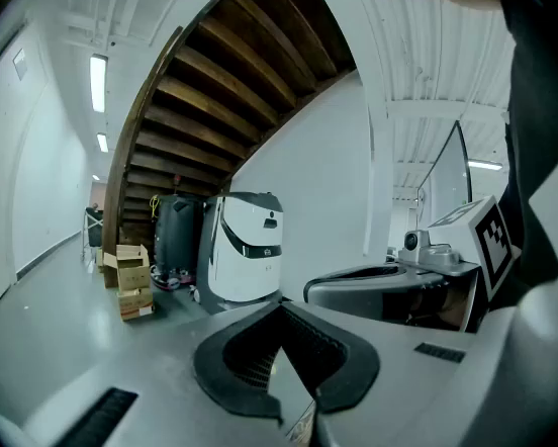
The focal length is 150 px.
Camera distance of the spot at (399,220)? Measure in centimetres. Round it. about 439 centimetres
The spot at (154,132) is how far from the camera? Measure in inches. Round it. about 43 inches
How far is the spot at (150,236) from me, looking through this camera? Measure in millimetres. about 2072 millimetres
